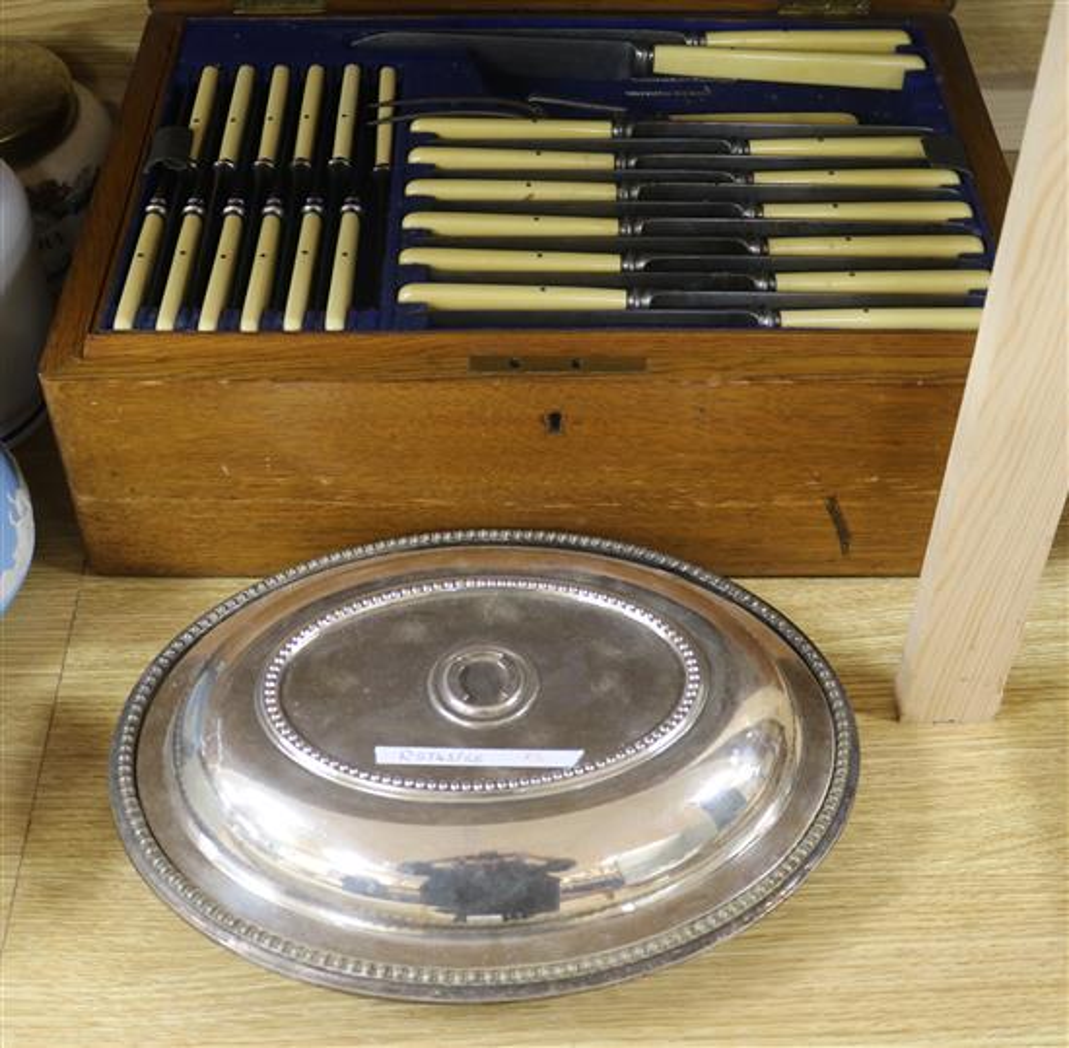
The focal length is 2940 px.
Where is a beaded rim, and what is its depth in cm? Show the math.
Position in the image: (519, 973)
Edges: (123, 833), (852, 792)
Size in pixels = √((852 - 123)² + (833 - 792)²) = 730 px
True size ≈ 27.7 cm
Distance = focal length · true size / size in pixels = 2940 · 27.7 / 730 = 111.6 cm
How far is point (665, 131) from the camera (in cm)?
133.4
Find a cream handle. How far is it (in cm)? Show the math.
Position in the image: (788, 67)
Edges: (654, 59), (922, 69)
Size in pixels = √((922 - 654)² + (69 - 59)²) = 268 px
True size ≈ 12.5 cm
Distance = focal length · true size / size in pixels = 2940 · 12.5 / 268 = 137.1 cm
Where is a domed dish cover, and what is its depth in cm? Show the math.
Position in the image: (481, 765)
Edges: (113, 782), (854, 747)
Size in pixels = √((854 - 113)² + (782 - 747)²) = 742 px
True size ≈ 29.2 cm
Distance = focal length · true size / size in pixels = 2940 · 29.2 / 742 = 115.7 cm
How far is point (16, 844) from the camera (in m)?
1.202
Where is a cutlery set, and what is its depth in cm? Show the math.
Position in the image: (554, 193)
Edges: (142, 209), (966, 185)
Size in pixels = √((966 - 142)² + (209 - 185)²) = 824 px
True size ≈ 36.5 cm
Distance = focal length · true size / size in pixels = 2940 · 36.5 / 824 = 130.2 cm
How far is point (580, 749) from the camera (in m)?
1.160
